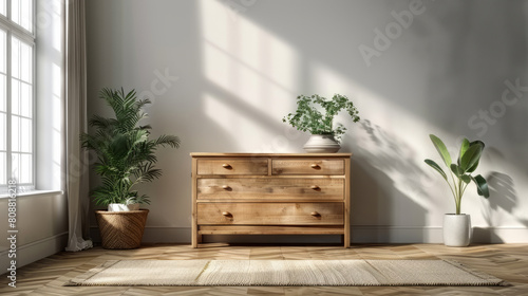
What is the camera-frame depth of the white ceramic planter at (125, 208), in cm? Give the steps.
Edge pixels: (107, 207), (139, 207)
Physical span parallel to the image plane ≈ 27.9 cm
Span in pixels = 139 - 107 = 32 px
Focal length ≈ 550 px
Depth = focal length × physical span / span in pixels = 550 × 27.9 / 32 = 479.5 cm
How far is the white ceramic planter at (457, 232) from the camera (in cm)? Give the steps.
Edge pixels: (457, 214), (457, 247)
Physical span parallel to the image plane ≈ 30.1 cm
Span in pixels = 247 - 214 = 33 px
Depth = focal length × physical span / span in pixels = 550 × 30.1 / 33 = 501.7 cm
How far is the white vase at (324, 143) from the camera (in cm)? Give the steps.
Edge pixels: (303, 147), (340, 147)
Physical span parallel to the image plane ≈ 33.9 cm
Span in pixels = 340 - 303 = 37 px
Depth = focal length × physical span / span in pixels = 550 × 33.9 / 37 = 503.9 cm
